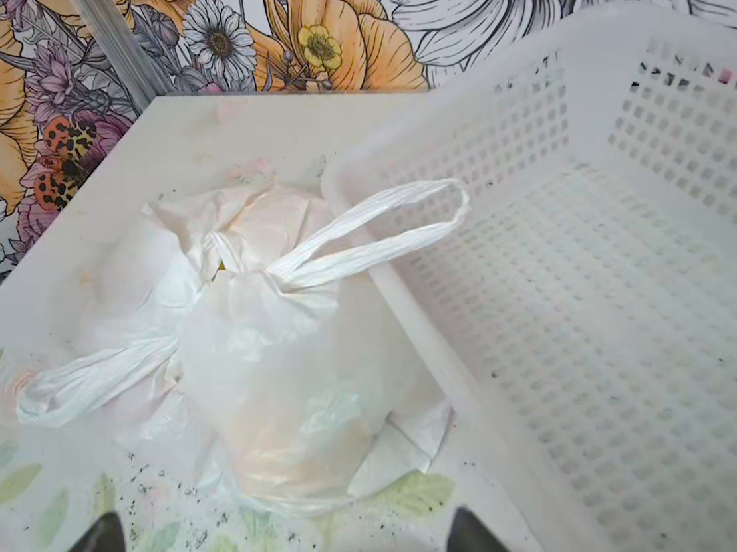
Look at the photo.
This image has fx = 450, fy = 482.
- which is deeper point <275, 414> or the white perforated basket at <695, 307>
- the white perforated basket at <695, 307>
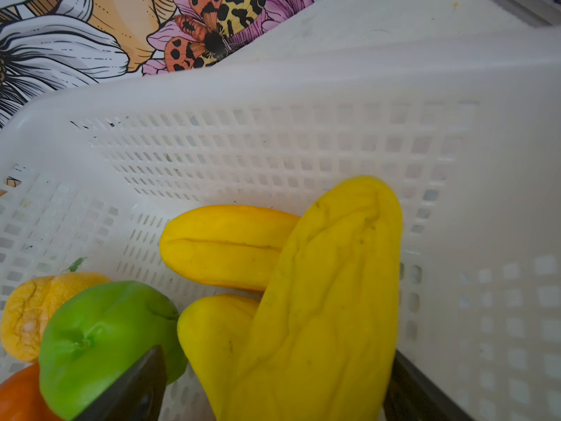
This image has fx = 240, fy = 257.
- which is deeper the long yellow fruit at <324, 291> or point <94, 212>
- point <94, 212>
